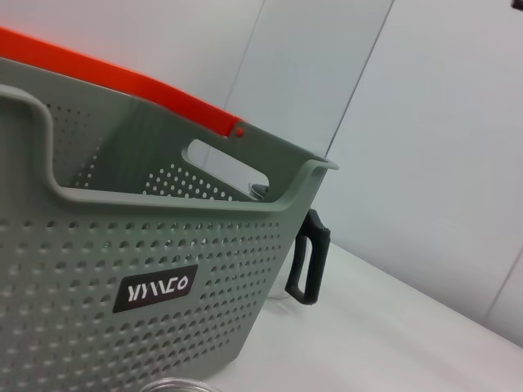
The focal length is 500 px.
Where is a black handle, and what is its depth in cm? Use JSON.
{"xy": [313, 230], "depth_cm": 56.7}
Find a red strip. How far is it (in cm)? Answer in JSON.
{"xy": [20, 48], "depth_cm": 42.4}
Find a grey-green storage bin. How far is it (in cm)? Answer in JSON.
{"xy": [133, 286], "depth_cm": 26.8}
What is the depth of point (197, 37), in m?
0.582
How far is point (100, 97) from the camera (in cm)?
49.1
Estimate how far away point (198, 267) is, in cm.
30.7
